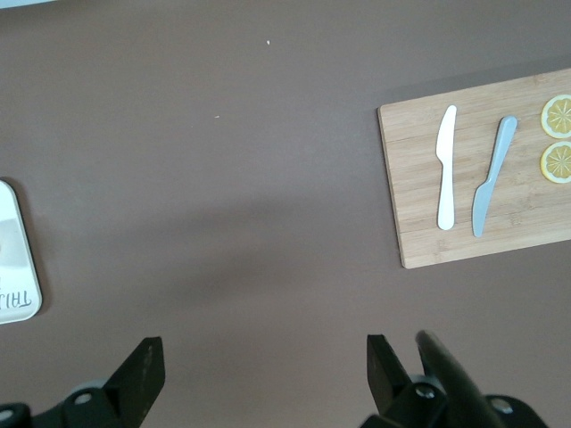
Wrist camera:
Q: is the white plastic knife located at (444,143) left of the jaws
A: no
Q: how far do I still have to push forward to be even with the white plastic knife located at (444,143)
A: approximately 33.0 centimeters
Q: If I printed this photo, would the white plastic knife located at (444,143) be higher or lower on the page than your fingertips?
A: higher
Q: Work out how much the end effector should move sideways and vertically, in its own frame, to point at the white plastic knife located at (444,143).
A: right: 23.3 centimeters, up: 12.3 centimeters
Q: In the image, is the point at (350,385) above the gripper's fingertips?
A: no
